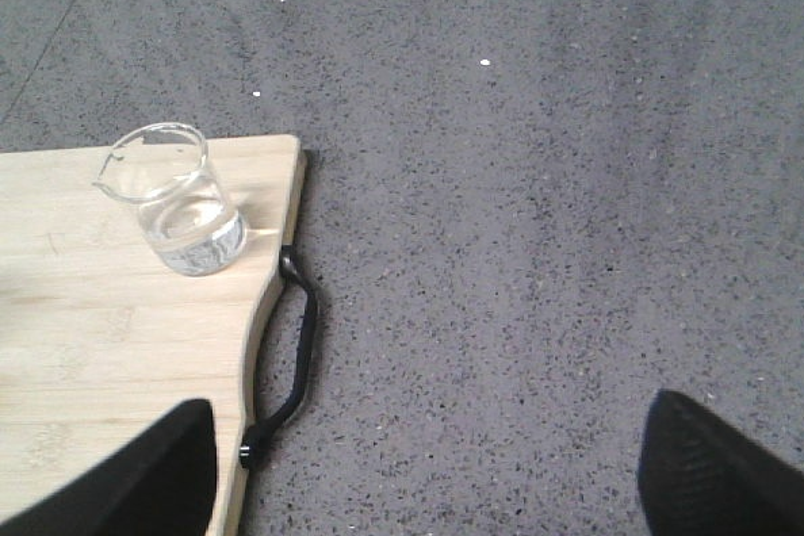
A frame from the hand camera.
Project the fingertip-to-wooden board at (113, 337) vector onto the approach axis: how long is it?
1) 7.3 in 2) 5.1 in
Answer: 1) 7.3 in
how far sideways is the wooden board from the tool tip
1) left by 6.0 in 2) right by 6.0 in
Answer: 1) left by 6.0 in
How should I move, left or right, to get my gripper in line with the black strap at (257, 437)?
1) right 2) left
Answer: 2) left
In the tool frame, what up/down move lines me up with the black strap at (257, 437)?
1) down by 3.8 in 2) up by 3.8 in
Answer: 1) down by 3.8 in
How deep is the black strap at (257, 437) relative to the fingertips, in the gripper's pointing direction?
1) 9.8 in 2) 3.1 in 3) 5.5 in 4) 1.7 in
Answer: 3) 5.5 in
